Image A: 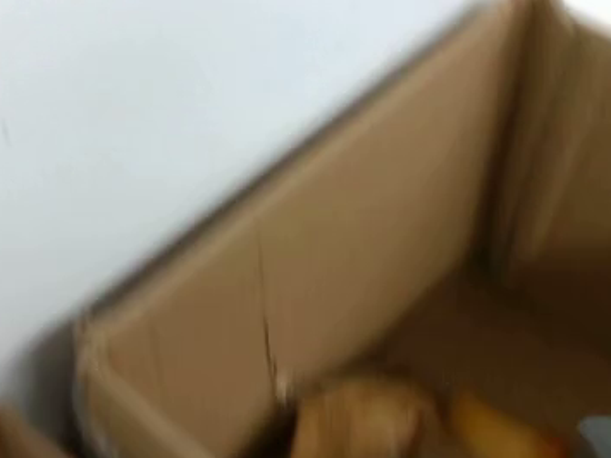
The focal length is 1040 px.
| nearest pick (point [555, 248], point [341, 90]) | Point [341, 90] |
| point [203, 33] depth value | 34.8 cm |
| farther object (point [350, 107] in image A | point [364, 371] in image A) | Point [364, 371] in image A |
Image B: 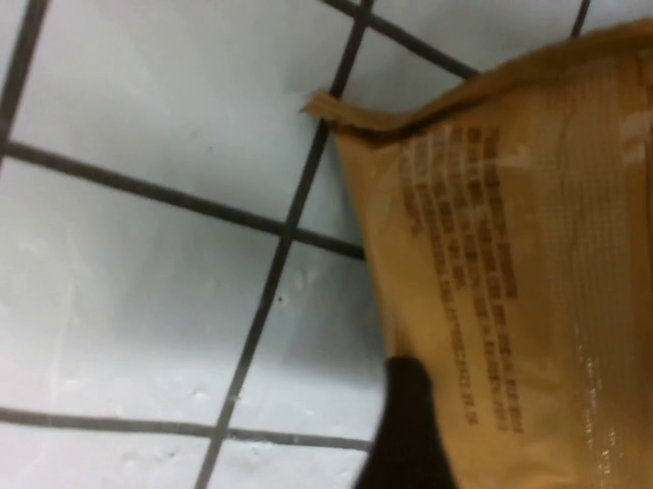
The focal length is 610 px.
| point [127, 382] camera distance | 11.4 cm |
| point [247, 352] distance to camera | 12.4 cm |
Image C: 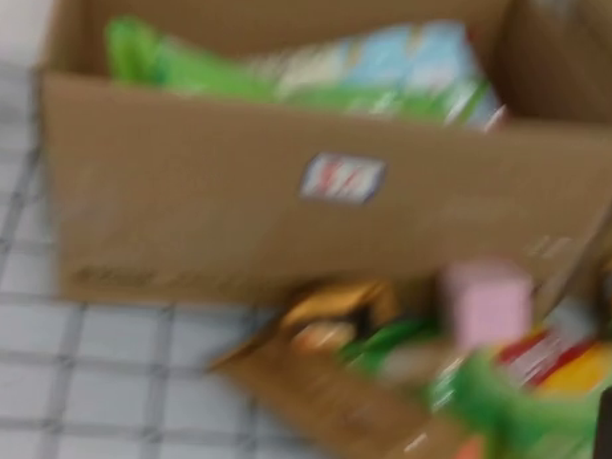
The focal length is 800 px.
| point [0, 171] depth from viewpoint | 52.7 cm |
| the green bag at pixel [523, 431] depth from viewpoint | 41.6 cm |
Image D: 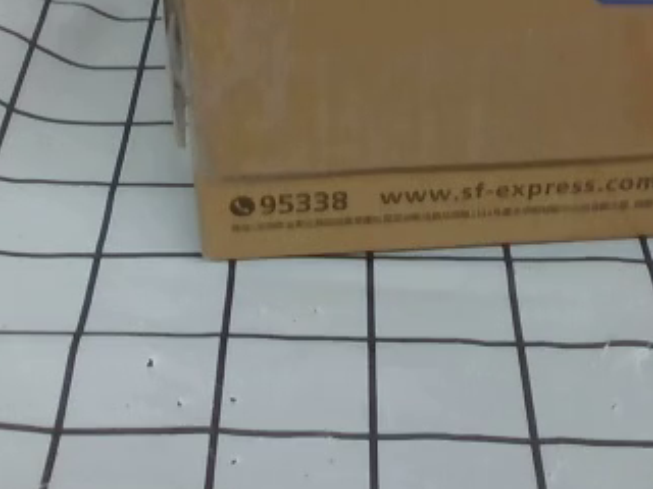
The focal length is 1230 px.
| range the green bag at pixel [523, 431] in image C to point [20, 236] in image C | 31.2 cm |
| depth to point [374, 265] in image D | 42.9 cm |
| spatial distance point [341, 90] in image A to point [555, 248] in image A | 17.5 cm |
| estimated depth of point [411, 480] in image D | 36.2 cm |
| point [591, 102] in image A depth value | 48.6 cm |
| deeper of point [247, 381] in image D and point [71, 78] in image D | Point [71, 78] in image D |
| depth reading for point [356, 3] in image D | 36.2 cm |
